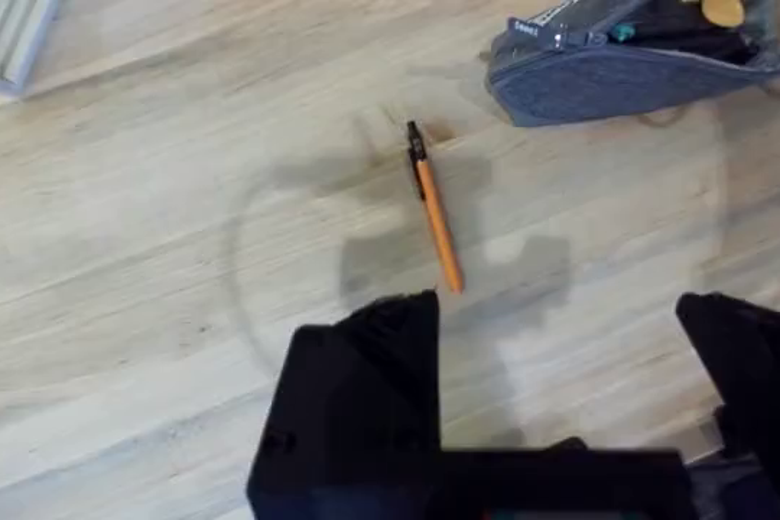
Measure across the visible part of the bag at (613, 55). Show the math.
Real size ~ 24.0 cm
Opposite edges: (487, 72), (775, 35)
Size in the image = sqrt((775 - 487)**2 + (72 - 35)**2) = 290 px
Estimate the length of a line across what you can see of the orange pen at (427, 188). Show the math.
Real size ~ 14.7 cm
Opposite edges: (408, 121), (457, 292)
Size in the image = sqrt((457 - 408)**2 + (292 - 121)**2) = 178 px
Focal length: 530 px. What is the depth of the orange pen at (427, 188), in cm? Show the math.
Distance from the camera = focal length * real size / size in the image = 530 * 14.7 / 178 = 43.8 cm
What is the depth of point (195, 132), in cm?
41.5
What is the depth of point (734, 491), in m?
0.488
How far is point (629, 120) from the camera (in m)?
0.458
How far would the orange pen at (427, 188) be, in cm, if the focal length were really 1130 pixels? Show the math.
Distance from the camera = focal length * real size / size in the image = 1130 * 14.7 / 178 = 93.3 cm
